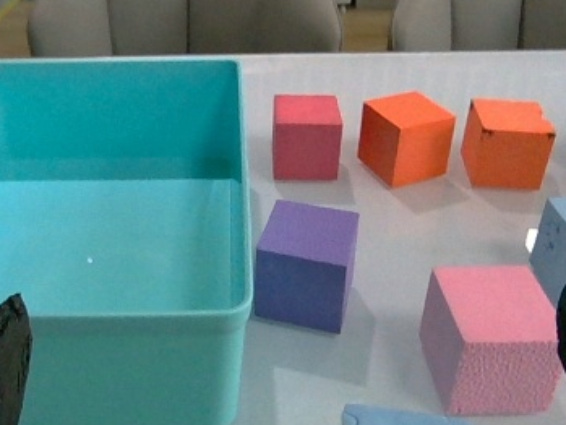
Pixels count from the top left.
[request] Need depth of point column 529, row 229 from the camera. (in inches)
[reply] Around 21.9 inches.
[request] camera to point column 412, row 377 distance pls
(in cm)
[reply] Around 42.2 centimetres.
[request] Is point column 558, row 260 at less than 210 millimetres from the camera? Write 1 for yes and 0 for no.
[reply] 0
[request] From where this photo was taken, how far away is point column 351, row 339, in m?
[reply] Around 0.445 metres.
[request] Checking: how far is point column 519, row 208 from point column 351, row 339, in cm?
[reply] Around 22.6 centimetres.
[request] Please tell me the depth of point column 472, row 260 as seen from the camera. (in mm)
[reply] Around 520 millimetres.
